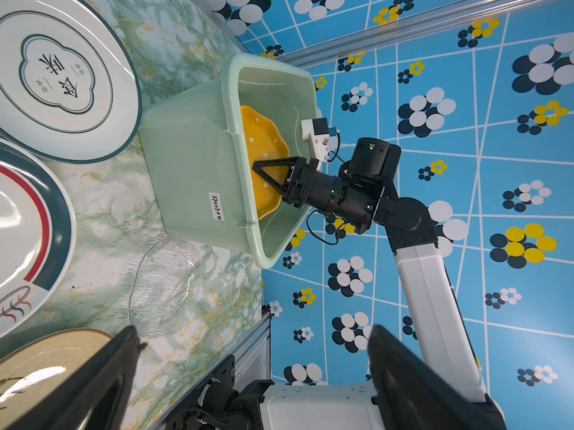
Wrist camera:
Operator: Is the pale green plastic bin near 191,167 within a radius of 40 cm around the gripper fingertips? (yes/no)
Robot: yes
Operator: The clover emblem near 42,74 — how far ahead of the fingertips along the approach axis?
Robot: 23.4 cm
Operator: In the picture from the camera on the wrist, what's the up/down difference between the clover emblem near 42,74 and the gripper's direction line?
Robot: up 8.4 cm
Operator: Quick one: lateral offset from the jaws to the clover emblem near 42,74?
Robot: left 22.7 cm
